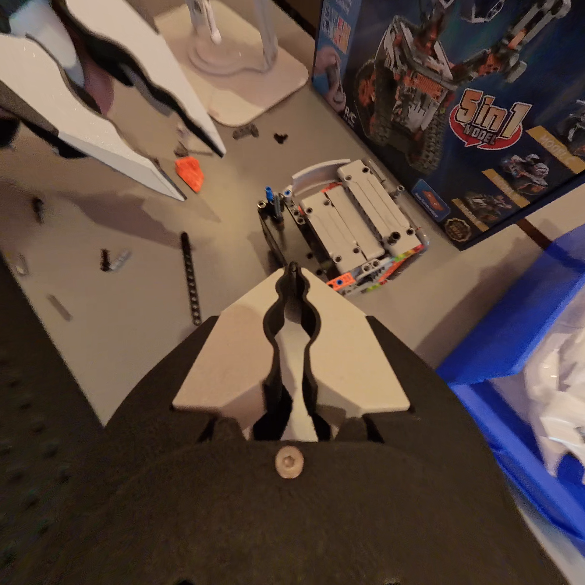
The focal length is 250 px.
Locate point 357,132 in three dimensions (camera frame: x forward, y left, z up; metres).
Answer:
(0.334, -0.089, 0.218)

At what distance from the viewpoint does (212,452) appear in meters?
0.051

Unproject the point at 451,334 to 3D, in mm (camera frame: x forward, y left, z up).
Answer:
(269, -174, -46)

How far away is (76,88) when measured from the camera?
0.135 meters

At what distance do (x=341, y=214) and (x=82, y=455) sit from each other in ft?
0.907

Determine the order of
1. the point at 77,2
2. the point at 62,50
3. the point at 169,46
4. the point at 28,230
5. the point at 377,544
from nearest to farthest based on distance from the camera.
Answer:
the point at 377,544 → the point at 77,2 → the point at 62,50 → the point at 28,230 → the point at 169,46

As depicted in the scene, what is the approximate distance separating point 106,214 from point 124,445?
0.969ft

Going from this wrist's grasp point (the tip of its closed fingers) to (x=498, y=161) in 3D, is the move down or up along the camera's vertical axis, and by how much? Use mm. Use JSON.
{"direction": "up", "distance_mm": 101}

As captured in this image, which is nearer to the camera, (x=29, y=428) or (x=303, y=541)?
(x=303, y=541)

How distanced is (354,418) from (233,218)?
26.5 cm

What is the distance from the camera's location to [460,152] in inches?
9.38

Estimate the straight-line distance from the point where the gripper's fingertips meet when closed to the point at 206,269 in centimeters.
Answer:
14.4

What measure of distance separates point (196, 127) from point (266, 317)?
0.138 m

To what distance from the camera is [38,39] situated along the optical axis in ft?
0.438

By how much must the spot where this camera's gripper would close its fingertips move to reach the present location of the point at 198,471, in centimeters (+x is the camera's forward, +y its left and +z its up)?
(-10.5, 1.9, -5.0)

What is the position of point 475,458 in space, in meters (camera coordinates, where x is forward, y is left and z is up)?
(0.054, -0.040, -0.036)

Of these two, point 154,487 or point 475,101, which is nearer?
point 154,487

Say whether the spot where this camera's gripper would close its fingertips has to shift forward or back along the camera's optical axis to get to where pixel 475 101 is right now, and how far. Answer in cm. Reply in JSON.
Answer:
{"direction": "forward", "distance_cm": 5.4}

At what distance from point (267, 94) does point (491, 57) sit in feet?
0.853

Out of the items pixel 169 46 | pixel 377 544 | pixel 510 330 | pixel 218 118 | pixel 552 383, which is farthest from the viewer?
pixel 169 46

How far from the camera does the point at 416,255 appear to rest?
0.196 metres

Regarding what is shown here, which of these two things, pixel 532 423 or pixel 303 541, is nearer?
pixel 303 541

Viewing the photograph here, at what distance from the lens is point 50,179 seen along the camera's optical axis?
27.3 cm

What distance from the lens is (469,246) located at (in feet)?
0.942

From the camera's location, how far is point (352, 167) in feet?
0.668

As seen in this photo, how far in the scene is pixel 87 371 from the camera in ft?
0.728

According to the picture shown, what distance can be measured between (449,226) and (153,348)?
35.1cm
